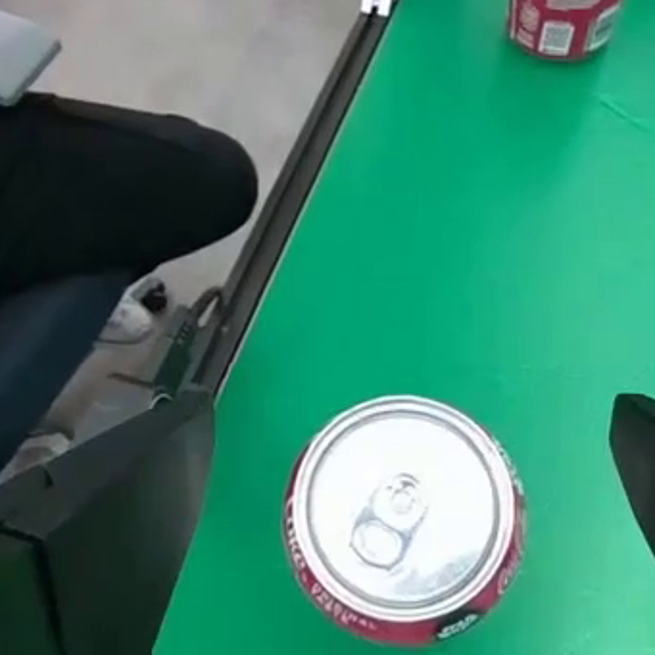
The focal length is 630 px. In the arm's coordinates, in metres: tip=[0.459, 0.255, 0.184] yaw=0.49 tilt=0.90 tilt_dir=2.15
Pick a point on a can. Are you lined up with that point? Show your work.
Can: at (404, 508)
Spot straight below the gripper: (425, 487)
Gap right in the picture ≈ -0.005 m
Gap up in the picture ≈ -0.004 m
Picture right, in the arm's axes = (cos(yaw), sin(yaw)) = (cos(0.49), sin(0.49)) = (0.882, 0.471)
Picture up, in the arm's axes = (-sin(yaw), cos(yaw)) = (-0.471, 0.882)
Move = gap right · picture right + gap up · picture up = -0.005 · (0.882, 0.471) + (-0.004) · (-0.471, 0.882) = (-0.003, -0.006) m
New position = tip + move = (0.459, 0.255) + (-0.003, -0.006) = (0.456, 0.249) m
Length of the move = √((-0.003)² + (-0.006)²) = 0.007 m
Lined up (within 0.02 m)? 0.007 < 0.02, so yes
